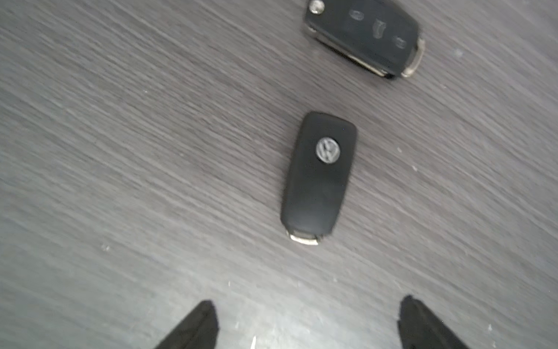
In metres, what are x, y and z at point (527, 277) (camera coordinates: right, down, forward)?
(0.169, 0.066, 0.152)

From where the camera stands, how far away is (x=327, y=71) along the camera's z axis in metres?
0.142

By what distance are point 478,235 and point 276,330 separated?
5.56 inches

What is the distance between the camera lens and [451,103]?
14.4 centimetres

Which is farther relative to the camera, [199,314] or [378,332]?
[378,332]

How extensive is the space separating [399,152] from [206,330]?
0.429 feet

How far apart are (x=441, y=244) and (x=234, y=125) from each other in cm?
14.6

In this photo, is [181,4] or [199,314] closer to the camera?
[199,314]

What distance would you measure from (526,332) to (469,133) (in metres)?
0.138

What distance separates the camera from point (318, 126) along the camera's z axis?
12.8 cm

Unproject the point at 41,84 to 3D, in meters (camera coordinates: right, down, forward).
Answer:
(-0.122, -0.044, 0.142)

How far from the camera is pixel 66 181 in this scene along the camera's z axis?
145 millimetres

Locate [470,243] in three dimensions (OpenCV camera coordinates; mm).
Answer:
(126, 42, 149)

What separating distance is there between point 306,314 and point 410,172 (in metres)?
0.104

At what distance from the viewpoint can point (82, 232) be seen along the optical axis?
0.147 metres

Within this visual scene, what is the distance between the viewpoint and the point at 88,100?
0.467ft

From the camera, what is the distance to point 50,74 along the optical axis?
0.142 meters

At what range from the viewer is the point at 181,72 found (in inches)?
5.57

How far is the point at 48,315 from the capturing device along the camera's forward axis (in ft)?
0.489

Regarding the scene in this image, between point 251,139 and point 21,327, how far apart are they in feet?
0.516

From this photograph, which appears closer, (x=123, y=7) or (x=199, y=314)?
(x=199, y=314)
